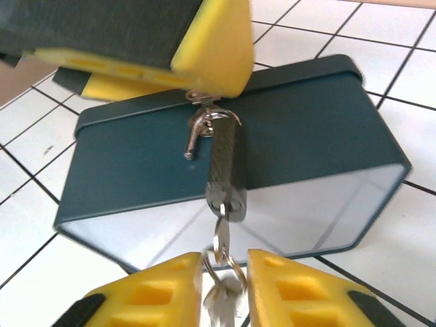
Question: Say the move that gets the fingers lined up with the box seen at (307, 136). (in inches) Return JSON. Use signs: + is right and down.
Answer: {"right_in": 1.5, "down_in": -1.2}

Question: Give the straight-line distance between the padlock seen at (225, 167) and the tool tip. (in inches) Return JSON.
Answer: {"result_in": 1.4}

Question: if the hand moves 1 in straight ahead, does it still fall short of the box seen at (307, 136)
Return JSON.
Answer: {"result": true}

